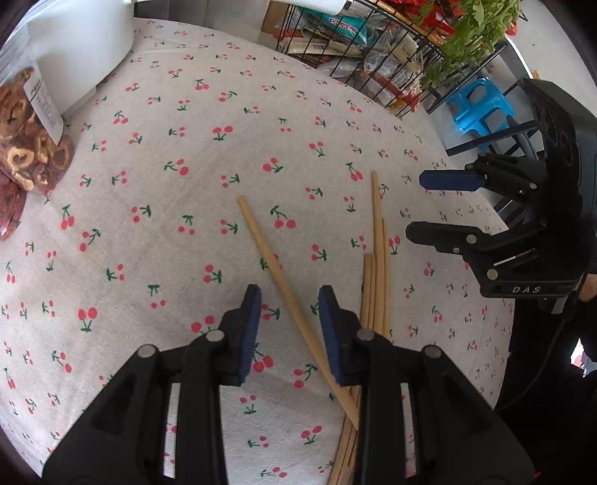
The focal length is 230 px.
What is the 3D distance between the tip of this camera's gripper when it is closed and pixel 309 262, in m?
0.024

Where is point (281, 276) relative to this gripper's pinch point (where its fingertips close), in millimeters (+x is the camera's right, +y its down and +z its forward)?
(-4, -11, 1)

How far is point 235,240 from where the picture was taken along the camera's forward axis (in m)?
0.130

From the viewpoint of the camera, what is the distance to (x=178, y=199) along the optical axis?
12.6cm

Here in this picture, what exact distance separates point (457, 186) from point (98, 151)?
28.0cm

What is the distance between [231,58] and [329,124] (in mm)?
126

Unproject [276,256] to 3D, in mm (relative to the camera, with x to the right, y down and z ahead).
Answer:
(-7, 13, 135)

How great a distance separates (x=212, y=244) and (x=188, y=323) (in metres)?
0.046

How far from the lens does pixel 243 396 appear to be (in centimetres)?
10.4

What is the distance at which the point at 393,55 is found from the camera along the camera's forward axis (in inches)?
9.94

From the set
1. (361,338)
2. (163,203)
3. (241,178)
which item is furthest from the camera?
(241,178)

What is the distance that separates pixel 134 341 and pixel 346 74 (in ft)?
1.463

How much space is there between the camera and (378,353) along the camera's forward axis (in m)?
0.065

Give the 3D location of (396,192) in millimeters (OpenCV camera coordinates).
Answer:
(95, -37, 182)

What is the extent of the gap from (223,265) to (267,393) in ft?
0.258

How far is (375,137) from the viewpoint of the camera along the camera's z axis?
19.8cm

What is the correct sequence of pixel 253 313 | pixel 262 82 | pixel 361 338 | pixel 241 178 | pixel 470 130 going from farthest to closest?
1. pixel 470 130
2. pixel 262 82
3. pixel 241 178
4. pixel 253 313
5. pixel 361 338

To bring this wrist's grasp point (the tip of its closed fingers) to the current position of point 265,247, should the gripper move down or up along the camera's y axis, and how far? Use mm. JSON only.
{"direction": "up", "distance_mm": 28}

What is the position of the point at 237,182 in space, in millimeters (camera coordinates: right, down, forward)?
(-33, -33, 141)

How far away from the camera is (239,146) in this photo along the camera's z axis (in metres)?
0.149

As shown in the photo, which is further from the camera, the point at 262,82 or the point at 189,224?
the point at 262,82

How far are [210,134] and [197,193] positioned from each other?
0.049m

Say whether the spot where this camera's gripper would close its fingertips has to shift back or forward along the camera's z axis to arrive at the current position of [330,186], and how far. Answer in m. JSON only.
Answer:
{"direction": "forward", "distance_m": 0.032}

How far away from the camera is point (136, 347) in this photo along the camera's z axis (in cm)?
9.3

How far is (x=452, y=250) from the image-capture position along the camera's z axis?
0.117m

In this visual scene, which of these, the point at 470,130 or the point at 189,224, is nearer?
the point at 189,224

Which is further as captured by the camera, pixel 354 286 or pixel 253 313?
pixel 354 286
